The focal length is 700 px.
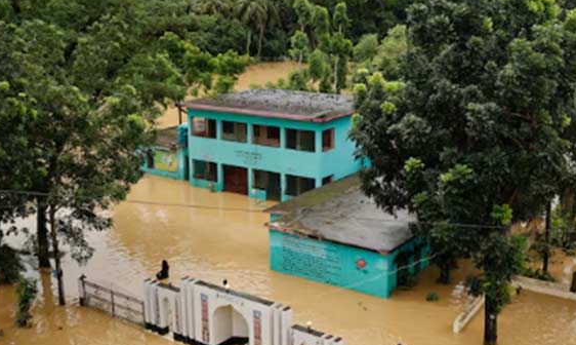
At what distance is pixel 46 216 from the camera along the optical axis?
24585 millimetres

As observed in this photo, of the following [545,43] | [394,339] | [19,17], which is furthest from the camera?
[19,17]

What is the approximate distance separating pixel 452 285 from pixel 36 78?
14602 millimetres

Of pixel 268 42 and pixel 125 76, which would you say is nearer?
pixel 125 76

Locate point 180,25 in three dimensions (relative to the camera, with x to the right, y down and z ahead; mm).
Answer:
(-6822, -9359, 43878)

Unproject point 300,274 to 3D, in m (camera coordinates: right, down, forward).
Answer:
(0.41, 3.41, 23.38)

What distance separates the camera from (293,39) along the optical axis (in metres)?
54.3

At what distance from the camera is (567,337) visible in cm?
1940

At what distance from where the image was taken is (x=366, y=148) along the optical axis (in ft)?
64.9

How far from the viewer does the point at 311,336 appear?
1648 cm

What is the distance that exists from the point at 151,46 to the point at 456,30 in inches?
603

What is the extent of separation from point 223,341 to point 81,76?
1012 cm

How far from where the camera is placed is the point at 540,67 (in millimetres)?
16149

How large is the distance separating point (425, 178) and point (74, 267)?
13.5 m

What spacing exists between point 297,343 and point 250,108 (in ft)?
55.2

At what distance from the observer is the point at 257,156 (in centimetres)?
3199

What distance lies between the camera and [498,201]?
18.1 m

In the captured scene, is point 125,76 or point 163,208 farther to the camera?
point 163,208

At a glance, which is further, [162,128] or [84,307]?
[162,128]

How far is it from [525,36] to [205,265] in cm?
1319

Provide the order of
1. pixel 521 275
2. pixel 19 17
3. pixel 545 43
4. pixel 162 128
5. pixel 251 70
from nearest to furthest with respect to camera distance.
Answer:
pixel 545 43 < pixel 521 275 < pixel 19 17 < pixel 162 128 < pixel 251 70

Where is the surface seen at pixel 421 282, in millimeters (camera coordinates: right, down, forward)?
(4391, 3639, 23446)

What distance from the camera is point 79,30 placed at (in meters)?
27.9
